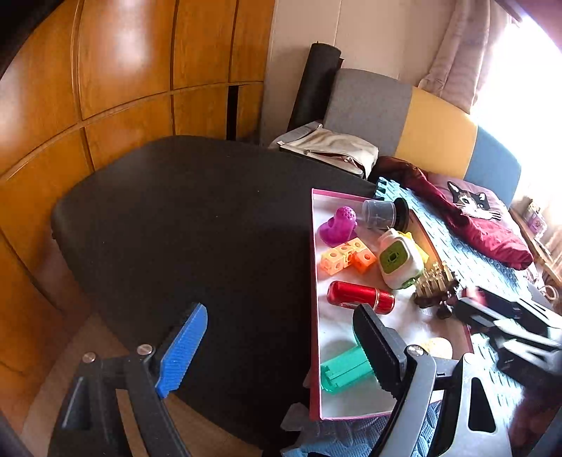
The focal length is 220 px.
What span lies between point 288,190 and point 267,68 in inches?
48.80

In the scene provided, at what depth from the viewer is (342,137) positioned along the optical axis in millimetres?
729

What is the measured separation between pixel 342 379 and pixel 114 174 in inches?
25.29

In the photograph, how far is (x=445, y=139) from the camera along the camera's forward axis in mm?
690

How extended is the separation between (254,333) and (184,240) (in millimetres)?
170

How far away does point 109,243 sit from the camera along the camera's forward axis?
0.887 ft

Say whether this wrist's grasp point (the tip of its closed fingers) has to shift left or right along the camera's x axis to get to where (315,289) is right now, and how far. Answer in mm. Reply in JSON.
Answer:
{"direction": "right", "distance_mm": 34}

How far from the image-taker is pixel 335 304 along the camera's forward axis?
208mm

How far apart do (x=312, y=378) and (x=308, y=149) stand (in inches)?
24.89

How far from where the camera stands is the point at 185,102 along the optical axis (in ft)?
2.301

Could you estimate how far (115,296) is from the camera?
0.211 metres

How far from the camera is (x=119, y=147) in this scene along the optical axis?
0.534 m

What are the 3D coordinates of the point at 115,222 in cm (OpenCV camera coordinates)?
(-29.4, -4.1, 30.4)

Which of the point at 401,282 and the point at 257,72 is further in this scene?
the point at 257,72

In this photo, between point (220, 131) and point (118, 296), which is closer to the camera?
point (118, 296)

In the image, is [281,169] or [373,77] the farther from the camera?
[373,77]

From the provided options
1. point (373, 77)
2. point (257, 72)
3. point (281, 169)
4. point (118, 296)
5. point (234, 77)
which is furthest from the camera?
point (257, 72)

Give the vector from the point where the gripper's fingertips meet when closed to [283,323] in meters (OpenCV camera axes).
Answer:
(0.005, 0.047, 0.087)

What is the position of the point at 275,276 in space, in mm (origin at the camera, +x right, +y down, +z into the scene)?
(-4, 38, 261)

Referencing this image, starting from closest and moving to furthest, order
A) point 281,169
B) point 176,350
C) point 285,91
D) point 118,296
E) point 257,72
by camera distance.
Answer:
point 176,350 → point 118,296 → point 281,169 → point 257,72 → point 285,91

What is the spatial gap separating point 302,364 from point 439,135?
109.0 centimetres

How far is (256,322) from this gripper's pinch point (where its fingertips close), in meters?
0.099

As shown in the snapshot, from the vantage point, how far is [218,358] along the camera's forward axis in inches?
7.19

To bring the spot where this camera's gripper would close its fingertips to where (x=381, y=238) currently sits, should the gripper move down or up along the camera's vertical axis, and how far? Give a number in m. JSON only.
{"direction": "up", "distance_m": 0.044}

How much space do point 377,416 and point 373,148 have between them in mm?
847

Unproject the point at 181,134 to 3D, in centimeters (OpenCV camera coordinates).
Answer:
(-42.6, -48.9, 78.5)

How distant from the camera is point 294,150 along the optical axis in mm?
614
